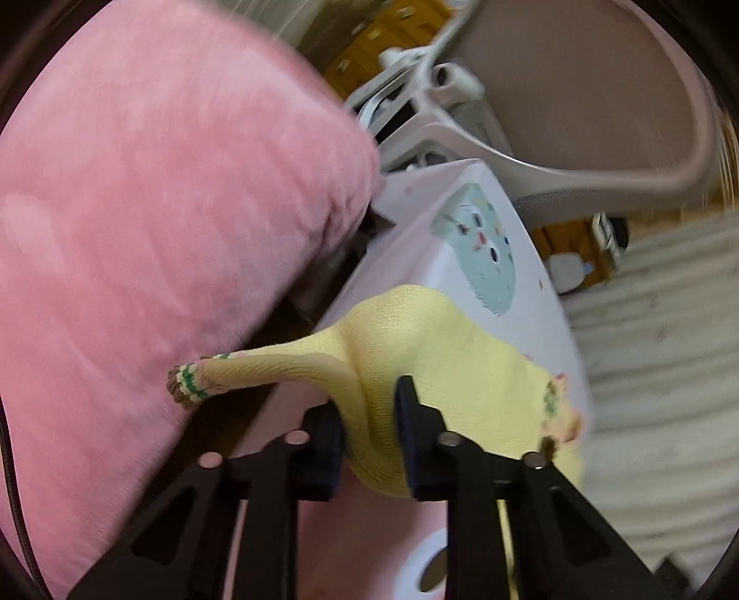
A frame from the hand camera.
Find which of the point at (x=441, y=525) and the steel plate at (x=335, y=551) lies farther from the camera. I can't find the steel plate in this picture.
